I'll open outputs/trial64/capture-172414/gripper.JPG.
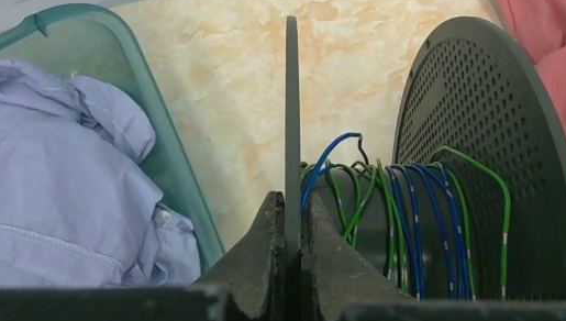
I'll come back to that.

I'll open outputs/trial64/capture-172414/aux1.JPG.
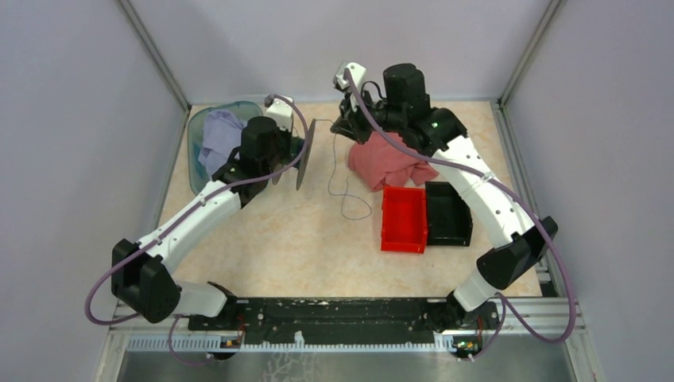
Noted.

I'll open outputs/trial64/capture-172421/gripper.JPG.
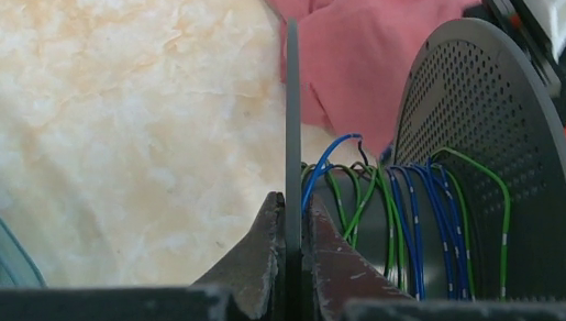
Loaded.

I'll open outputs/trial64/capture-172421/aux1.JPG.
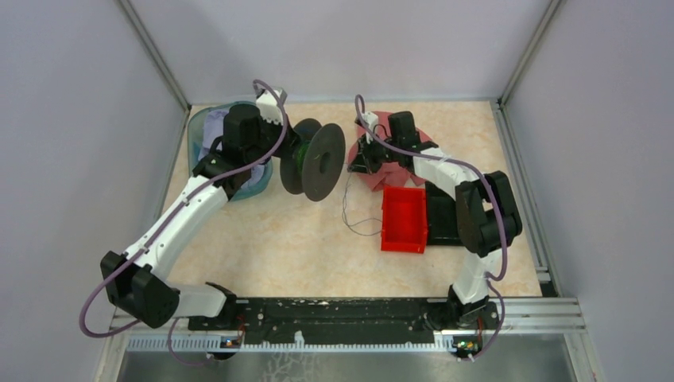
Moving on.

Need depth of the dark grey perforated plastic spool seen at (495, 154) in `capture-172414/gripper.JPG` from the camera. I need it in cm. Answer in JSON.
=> {"result_cm": 14.7}
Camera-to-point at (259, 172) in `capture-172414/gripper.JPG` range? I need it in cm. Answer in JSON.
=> {"result_cm": 42.5}
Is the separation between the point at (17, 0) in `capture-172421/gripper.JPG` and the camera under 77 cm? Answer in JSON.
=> {"result": true}
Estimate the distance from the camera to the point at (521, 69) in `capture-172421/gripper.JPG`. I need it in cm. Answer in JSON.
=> {"result_cm": 13.8}
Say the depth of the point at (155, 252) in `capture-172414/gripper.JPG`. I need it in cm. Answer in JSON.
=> {"result_cm": 37.0}
